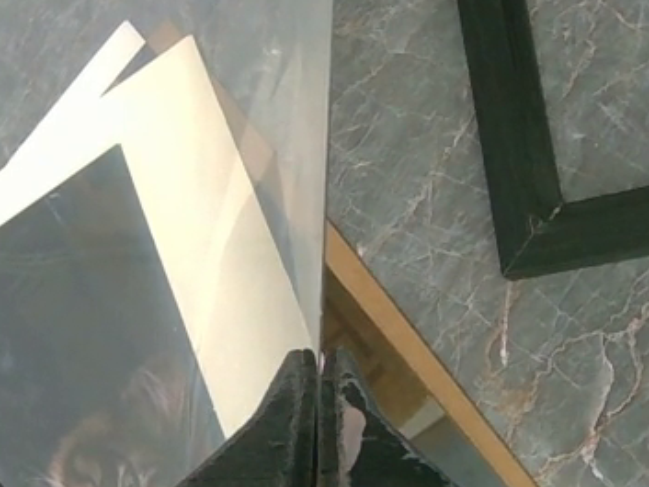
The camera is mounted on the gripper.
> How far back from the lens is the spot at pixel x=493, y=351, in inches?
approximately 10.5 inches
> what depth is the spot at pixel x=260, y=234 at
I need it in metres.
approximately 0.310 metres
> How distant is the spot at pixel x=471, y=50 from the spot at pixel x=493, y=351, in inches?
approximately 4.0 inches
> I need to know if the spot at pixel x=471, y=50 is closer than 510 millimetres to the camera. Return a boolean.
true
